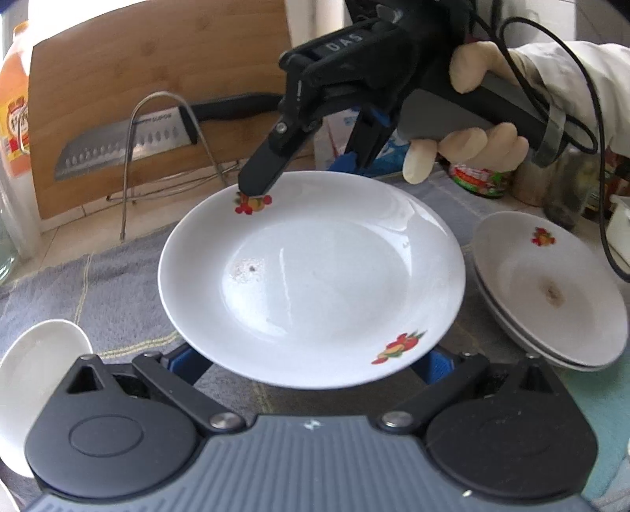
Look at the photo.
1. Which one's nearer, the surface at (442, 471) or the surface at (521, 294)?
The surface at (442, 471)
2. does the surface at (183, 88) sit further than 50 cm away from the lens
No
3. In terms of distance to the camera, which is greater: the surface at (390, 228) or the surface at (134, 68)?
The surface at (134, 68)
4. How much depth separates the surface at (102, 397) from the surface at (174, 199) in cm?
About 30.4 cm
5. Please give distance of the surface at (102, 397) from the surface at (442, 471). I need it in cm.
About 8.5 cm
